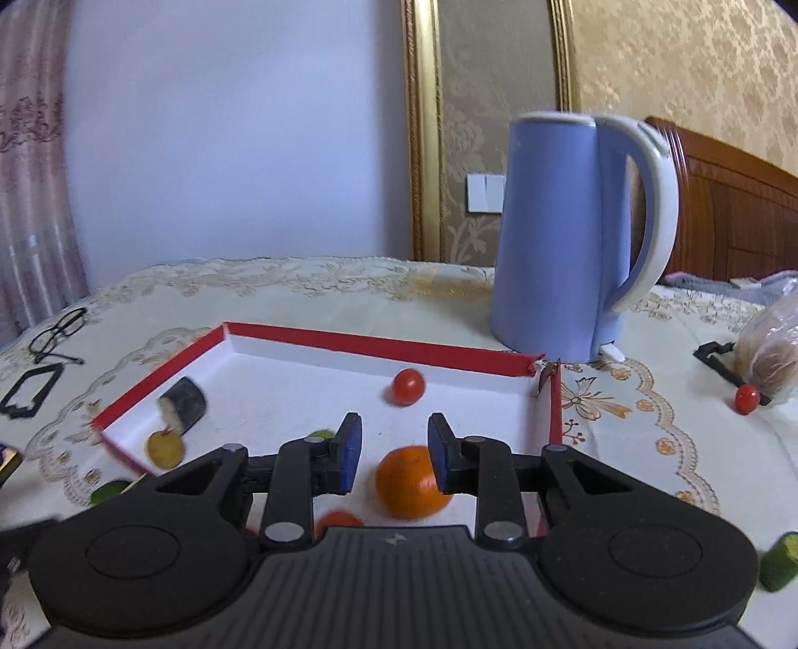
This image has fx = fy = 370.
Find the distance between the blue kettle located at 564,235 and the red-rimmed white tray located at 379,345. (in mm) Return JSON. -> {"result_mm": 188}
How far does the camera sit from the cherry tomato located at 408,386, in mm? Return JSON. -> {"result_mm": 280}
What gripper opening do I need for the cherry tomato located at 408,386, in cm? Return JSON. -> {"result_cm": 2.6}
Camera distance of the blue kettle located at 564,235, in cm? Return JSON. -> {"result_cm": 29.3}
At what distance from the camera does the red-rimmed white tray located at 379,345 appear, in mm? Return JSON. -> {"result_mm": 318}
